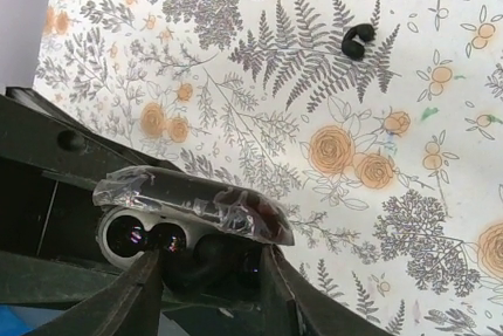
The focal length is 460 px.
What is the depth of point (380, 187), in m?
0.354
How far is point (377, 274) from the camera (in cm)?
36.2
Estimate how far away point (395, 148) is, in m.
0.344
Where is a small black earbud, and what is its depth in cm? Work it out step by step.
Position in the image: (364, 32)
Opposite edges: (348, 55), (367, 23)
Apparent span = sqrt((367 - 348)^2 + (55 - 23)^2) = 37 px
Physical span ≈ 2.7 cm
Depth = focal length * physical span / apparent span = 460 * 2.7 / 37 = 33.6 cm
